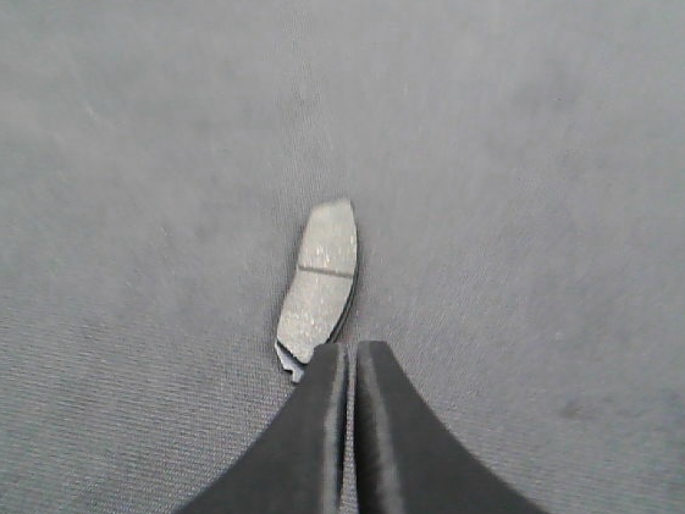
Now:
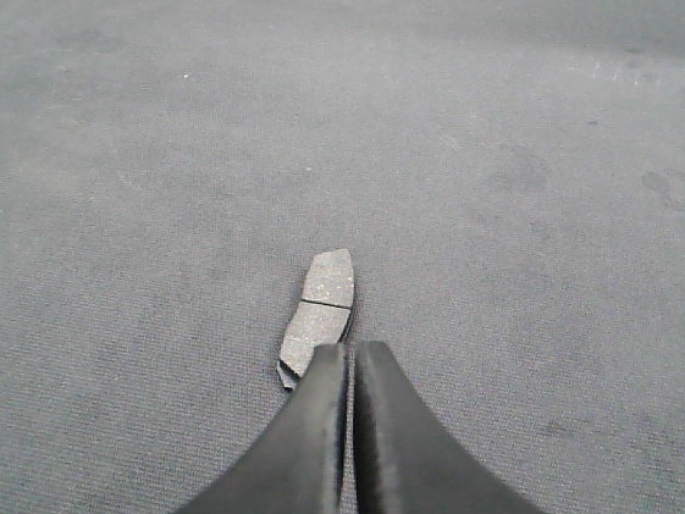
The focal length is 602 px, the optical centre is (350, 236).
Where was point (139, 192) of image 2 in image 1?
[110, 127]
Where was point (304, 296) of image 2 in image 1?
[302, 262]
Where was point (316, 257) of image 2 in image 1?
[314, 212]
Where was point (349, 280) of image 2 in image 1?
[352, 241]
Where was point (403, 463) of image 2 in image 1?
on the gripper
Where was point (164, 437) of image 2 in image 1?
[158, 427]
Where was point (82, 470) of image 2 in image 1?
[75, 465]
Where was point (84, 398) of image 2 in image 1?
[70, 384]
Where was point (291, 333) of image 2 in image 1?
[288, 309]
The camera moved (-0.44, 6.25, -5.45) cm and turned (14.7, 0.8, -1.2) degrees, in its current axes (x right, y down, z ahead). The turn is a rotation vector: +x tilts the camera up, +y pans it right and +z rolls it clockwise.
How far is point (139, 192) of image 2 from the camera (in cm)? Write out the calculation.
In image 1: (110, 127)
Lens distortion: small
Without the rotation = (110, 127) rotated by (-14.7, -0.8, 1.2) degrees = (104, 277)
Shift in y = 277 − 192 = 85 px
Pixels from centre = 277 − 236 = 41 px
Depth = (focal length × move down − pixels from centre × move ahead) ÷ shift = (602 × 6.25 − 41 × (-5.45)) ÷ 85 = (3762.5 − (-223.45)) ÷ 85 = 3985.95 ÷ 85 = 46.9 cm
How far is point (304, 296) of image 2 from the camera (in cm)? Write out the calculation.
In image 1: (302, 262)
Lens distortion: small
Without the rotation = (302, 262) rotated by (-14.7, -0.8, 1.2) degrees = (289, 421)
Shift in y = 421 − 296 = 125 px
Pixels from centre = 421 − 236 = 185 px
Depth = (focal length × move down − pixels from centre × move ahead) ÷ shift = (602 × 6.25 − 185 × (-5.45)) ÷ 125 = (3762.5 − (-1008.25)) ÷ 125 = 4770.75 ÷ 125 = 38.2 cm
